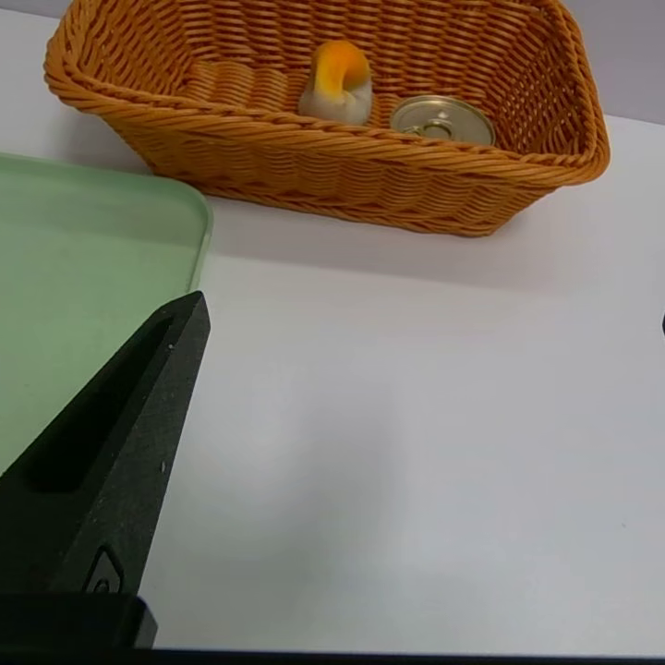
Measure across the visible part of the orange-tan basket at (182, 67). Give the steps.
True span ≈ 26.5 cm
Edges: (102, 118), (602, 118)
Apparent span = 602 − 102 = 500 px
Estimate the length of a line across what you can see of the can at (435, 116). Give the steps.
True span ≈ 6.4 cm
Edges: (394, 111), (492, 123)
Apparent span = √((492 − 394)² + (123 − 111)²) = 99 px
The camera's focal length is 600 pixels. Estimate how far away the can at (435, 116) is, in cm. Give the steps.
Depth = focal length × true span ÷ apparent span = 600 × 6.4 ÷ 99 = 38.8 cm
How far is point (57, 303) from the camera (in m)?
0.313
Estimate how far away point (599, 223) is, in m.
0.429
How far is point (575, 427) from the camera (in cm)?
32.6
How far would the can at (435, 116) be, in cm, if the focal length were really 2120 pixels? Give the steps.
Depth = focal length × true span ÷ apparent span = 2120 × 6.4 ÷ 99 = 137.1 cm
